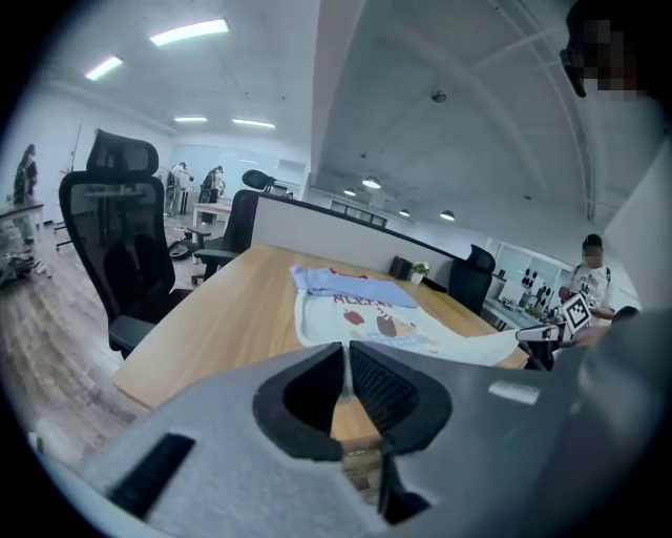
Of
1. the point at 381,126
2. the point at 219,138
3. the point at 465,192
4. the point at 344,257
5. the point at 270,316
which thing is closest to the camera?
the point at 270,316

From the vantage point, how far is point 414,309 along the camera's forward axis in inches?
21.98

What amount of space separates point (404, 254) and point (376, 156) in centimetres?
488.6

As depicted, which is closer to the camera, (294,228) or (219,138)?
(294,228)

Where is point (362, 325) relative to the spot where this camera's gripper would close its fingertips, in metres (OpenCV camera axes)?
(0.049, 0.102, 0.284)

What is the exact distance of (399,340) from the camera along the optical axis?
364 millimetres

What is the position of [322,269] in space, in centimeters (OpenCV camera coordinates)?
(-7.9, 1.8, 69.2)

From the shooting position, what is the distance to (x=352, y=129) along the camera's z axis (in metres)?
3.366

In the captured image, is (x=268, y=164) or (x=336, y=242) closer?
(x=336, y=242)

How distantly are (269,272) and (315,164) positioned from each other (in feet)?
13.567

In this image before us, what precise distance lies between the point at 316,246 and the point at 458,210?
655.3cm

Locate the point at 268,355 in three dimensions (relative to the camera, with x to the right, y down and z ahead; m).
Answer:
(-0.123, 0.154, 0.235)

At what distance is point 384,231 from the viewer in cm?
89.0

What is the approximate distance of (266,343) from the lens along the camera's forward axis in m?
0.259

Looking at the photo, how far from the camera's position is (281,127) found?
368.9cm

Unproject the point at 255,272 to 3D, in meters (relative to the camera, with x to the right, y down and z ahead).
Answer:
(-0.282, 0.024, 0.487)

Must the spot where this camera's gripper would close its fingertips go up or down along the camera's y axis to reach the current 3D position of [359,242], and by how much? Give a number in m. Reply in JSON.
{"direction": "up", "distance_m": 0.185}

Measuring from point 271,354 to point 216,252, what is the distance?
711mm

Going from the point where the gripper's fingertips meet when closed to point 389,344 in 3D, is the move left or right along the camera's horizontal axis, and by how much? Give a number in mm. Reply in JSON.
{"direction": "right", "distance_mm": 107}

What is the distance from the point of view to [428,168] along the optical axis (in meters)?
4.046

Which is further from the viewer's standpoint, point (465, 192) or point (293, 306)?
point (465, 192)

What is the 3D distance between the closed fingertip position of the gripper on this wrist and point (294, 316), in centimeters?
27.8

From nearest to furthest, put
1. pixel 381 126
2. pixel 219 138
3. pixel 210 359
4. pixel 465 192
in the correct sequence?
pixel 210 359, pixel 381 126, pixel 219 138, pixel 465 192

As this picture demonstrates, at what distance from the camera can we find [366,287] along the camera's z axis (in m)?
0.594

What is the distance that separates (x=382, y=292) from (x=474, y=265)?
907mm

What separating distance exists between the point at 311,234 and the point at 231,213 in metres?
0.684

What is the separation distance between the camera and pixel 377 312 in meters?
0.471
